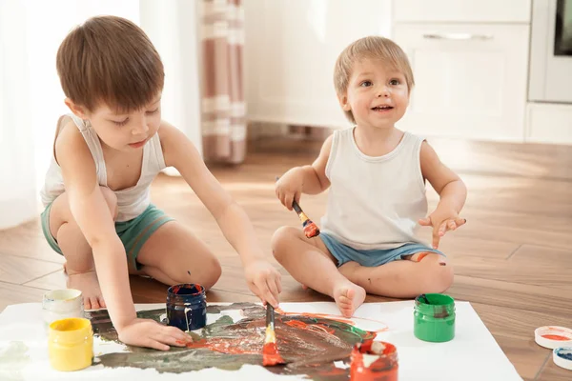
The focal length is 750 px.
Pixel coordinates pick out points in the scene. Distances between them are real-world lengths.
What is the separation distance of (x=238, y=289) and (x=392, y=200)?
32 centimetres

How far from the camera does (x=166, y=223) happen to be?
4.60ft

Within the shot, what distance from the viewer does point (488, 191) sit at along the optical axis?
212cm

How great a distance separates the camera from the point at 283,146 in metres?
2.87

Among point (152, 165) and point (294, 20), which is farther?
point (294, 20)

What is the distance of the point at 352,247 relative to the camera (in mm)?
1354

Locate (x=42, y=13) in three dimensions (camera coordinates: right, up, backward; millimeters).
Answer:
(-629, 456, -1943)

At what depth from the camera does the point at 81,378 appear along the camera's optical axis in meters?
0.97

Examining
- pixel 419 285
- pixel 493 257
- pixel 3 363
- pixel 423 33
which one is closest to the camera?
pixel 3 363

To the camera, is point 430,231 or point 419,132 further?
point 419,132

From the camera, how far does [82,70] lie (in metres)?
1.04

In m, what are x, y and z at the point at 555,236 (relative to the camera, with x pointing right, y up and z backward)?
(0.60, -0.10, -1.68)

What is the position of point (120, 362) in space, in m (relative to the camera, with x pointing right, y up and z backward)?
(-0.22, -0.23, -1.01)

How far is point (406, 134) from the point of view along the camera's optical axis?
1.36 metres

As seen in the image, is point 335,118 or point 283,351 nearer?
point 283,351

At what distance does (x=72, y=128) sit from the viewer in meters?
1.20

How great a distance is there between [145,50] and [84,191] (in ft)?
0.78

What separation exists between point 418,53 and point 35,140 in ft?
3.89

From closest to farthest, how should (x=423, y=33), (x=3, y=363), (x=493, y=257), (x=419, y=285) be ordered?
(x=3, y=363)
(x=419, y=285)
(x=493, y=257)
(x=423, y=33)

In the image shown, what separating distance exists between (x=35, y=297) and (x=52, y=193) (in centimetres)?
19

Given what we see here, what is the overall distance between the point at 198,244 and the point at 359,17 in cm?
138

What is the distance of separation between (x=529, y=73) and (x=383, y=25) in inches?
19.5

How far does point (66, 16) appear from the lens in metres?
2.00
